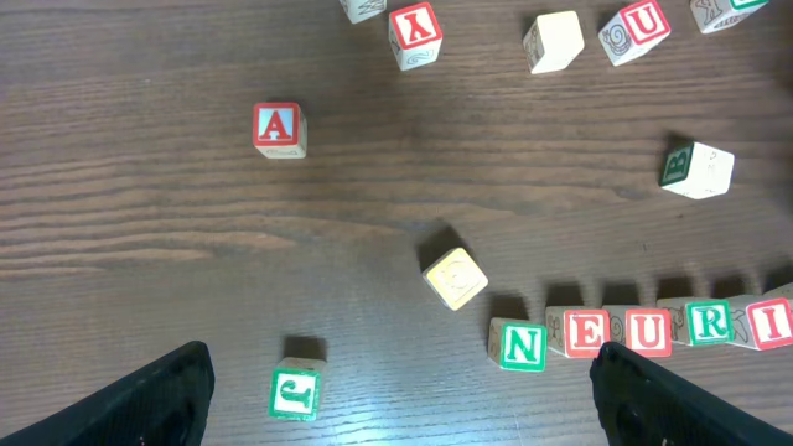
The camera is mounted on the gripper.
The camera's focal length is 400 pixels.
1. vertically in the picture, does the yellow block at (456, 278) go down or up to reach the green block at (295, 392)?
down
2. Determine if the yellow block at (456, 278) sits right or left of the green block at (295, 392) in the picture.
right
